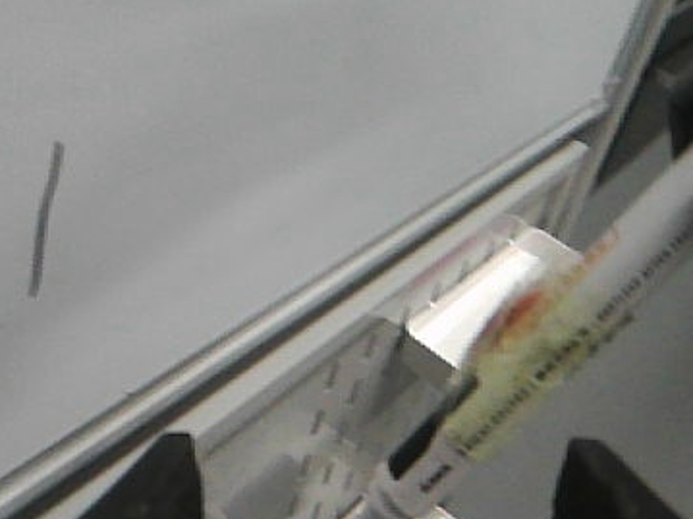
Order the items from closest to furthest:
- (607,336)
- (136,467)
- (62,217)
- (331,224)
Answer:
(136,467)
(607,336)
(62,217)
(331,224)

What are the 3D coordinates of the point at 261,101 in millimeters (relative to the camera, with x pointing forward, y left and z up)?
(345, 31, 57)

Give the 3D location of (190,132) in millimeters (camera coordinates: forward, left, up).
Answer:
(318, 52, 42)

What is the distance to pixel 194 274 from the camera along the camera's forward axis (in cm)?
37.0

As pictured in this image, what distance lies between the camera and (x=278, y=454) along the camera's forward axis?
0.576 metres

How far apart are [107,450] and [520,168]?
1.192 feet

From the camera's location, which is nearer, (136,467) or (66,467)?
(136,467)

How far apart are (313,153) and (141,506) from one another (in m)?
0.313

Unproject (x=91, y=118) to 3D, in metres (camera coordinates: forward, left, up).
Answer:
(0.275, 0.073, 0.040)

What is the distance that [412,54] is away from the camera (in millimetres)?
428

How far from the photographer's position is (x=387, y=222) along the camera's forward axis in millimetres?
510

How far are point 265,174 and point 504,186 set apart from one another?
325 millimetres

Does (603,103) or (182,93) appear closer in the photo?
(182,93)

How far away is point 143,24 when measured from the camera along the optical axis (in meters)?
0.273

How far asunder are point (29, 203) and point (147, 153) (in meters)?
0.045

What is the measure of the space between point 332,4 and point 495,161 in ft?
0.924

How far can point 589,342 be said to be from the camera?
0.186m

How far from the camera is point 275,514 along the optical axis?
0.629 m

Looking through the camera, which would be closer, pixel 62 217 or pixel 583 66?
pixel 62 217

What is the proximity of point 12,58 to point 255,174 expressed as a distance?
13.7 cm

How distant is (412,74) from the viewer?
439 millimetres

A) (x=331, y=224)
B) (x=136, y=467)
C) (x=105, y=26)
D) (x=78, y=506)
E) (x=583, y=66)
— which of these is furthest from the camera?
(x=583, y=66)

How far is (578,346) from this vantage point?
18.6 cm
